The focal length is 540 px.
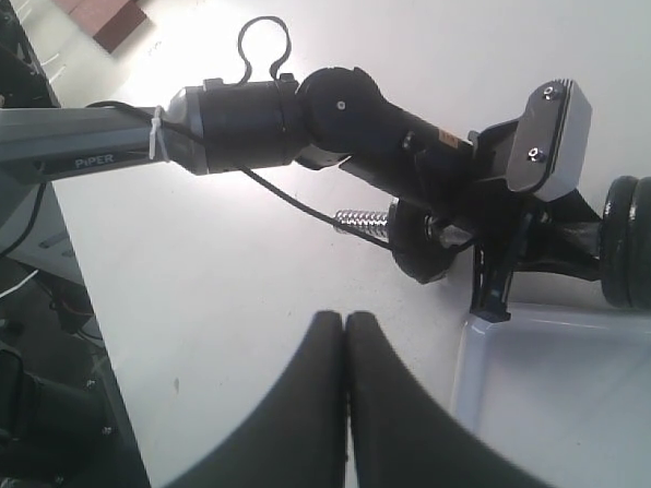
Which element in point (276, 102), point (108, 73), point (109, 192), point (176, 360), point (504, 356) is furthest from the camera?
point (108, 73)

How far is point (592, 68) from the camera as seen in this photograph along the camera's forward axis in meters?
0.508

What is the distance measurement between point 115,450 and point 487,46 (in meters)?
0.585

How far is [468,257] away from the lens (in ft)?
1.562

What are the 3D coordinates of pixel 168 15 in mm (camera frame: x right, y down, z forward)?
(-307, -448, 1049)

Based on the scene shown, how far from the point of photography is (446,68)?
1.981 ft

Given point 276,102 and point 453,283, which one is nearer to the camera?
point 276,102

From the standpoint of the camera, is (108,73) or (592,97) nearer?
(592,97)

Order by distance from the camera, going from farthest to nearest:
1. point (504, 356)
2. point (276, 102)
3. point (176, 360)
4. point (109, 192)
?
point (109, 192)
point (176, 360)
point (504, 356)
point (276, 102)

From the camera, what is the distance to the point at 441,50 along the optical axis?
62.2cm

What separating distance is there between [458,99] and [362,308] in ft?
0.818

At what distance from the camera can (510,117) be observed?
0.528 meters

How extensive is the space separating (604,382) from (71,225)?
0.760 meters

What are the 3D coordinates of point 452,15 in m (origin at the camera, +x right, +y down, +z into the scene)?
(0.153, -0.275, 0.642)

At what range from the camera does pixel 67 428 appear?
0.555 meters

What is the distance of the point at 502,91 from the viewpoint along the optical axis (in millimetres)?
548

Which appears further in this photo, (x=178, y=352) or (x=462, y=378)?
(x=178, y=352)

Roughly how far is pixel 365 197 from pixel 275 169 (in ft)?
0.486

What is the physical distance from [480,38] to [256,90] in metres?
0.365

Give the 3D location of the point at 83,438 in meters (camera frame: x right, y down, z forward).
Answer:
(-0.250, 0.201, 0.572)

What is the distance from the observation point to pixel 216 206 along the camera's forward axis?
69.0cm

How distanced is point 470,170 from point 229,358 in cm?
32.4

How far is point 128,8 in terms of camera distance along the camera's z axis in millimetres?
1078
